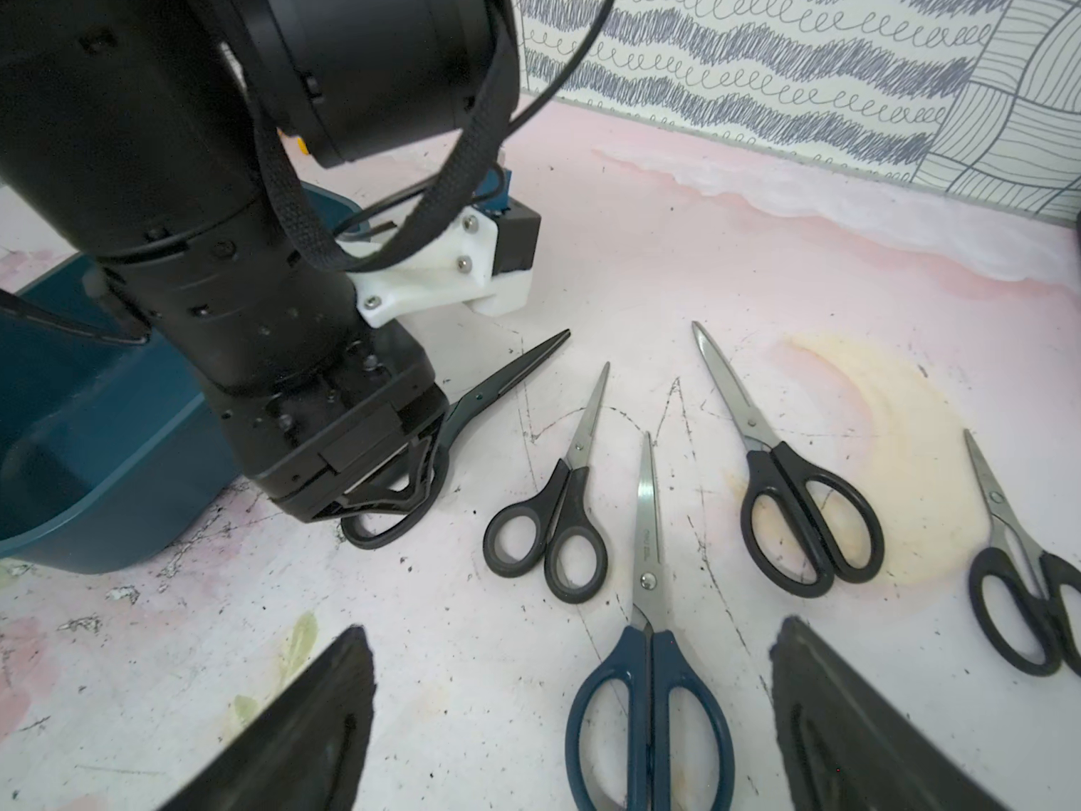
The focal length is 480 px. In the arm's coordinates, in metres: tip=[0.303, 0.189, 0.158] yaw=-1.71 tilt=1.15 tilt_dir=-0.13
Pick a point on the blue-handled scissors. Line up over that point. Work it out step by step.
Blue-handled scissors: at (647, 663)
Spot straight below the gripper: (574, 724)
Gap right in the image ≈ 0.033 m
Gap up in the image ≈ 0.022 m
Image right, in the arm's axes = (cos(yaw), sin(yaw)) = (cos(-1.71), sin(-1.71)) = (-0.139, -0.990)
Image up, in the arm's axes = (-sin(yaw), cos(yaw)) = (0.990, -0.139)
Move = gap right * image right + gap up * image up = 0.033 * (-0.139, -0.990) + 0.022 * (0.990, -0.139) = (0.017, -0.036) m
New position = tip + move = (0.303, 0.189) + (0.017, -0.036) = (0.320, 0.153) m
Length of the move = sqrt(0.017^2 + (-0.036)^2) = 0.040 m
Lined up before moving (within 0.02 m)? 0.040 >= 0.02, so no
